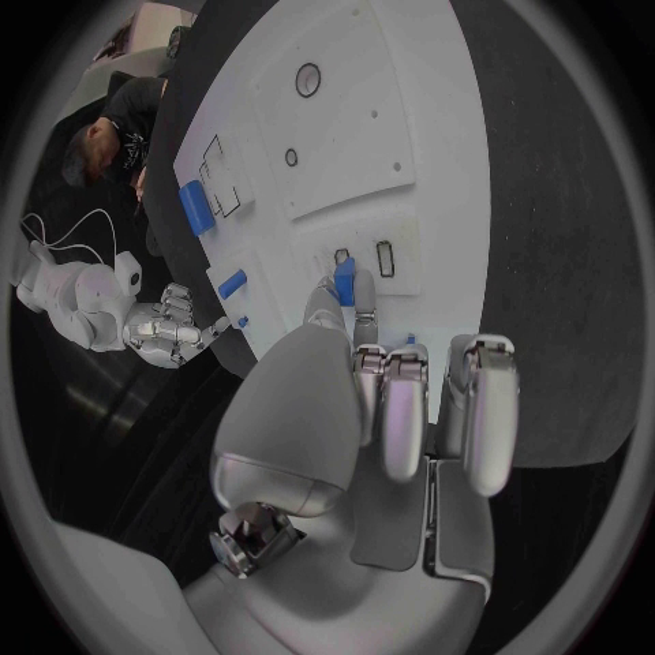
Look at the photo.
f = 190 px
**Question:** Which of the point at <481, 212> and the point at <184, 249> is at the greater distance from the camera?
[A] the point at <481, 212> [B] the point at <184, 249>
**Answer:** [B] the point at <184, 249>

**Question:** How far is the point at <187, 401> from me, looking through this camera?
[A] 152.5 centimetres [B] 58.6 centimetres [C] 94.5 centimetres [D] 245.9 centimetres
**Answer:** [C] 94.5 centimetres

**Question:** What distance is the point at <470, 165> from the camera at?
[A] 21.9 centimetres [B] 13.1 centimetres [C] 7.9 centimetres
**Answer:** [C] 7.9 centimetres

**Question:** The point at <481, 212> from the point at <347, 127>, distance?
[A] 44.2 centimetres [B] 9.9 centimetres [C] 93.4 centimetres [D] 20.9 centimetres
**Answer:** [B] 9.9 centimetres

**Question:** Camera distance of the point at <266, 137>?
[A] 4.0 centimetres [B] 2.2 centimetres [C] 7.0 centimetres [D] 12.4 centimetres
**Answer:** [D] 12.4 centimetres

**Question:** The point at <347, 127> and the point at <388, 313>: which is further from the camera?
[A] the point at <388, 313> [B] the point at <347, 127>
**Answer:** [A] the point at <388, 313>

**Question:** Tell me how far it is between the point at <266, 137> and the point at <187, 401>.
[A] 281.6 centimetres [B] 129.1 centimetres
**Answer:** [B] 129.1 centimetres

